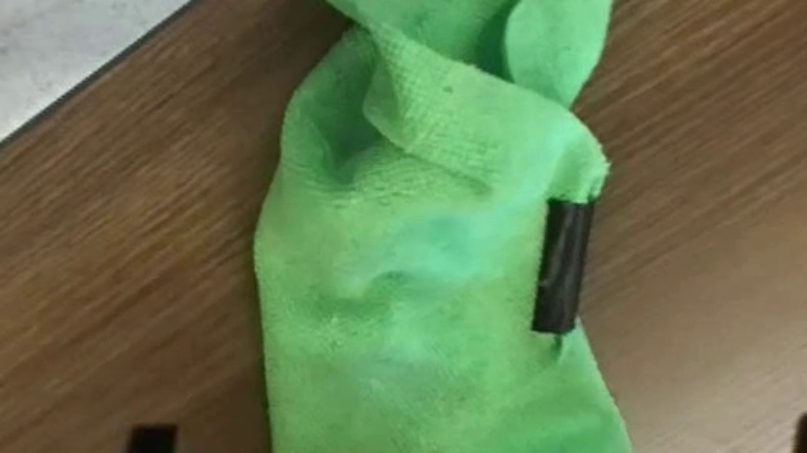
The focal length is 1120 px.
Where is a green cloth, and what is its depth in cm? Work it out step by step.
Pixel: (432, 276)
Opposite edges: (260, 216), (599, 197)
Apparent span = √((599 − 260)² + (216 − 197)²) = 340 px
Physical span ≈ 10.4 cm
Depth = focal length × physical span ÷ apparent span = 1120 × 10.4 ÷ 340 = 34.3 cm
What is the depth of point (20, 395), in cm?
37.2
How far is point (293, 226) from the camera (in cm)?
34.4
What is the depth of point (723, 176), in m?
0.367
